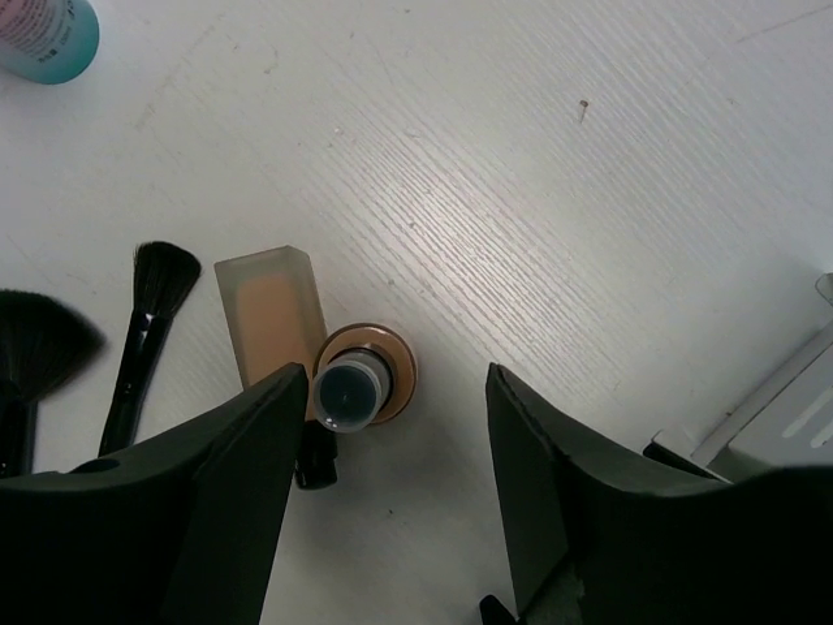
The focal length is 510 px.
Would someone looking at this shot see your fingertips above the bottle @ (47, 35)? No.
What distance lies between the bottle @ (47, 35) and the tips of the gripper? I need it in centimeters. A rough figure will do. That's about 20 cm.
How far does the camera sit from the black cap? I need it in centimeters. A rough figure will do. Somewhere near 21 cm.
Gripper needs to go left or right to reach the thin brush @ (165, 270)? Left!
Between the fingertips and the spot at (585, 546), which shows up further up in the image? In the image, the fingertips appear further up.
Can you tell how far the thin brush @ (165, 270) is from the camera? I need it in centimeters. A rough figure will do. It's roughly 22 cm from the lens.
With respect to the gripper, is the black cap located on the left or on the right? Hmm, left.
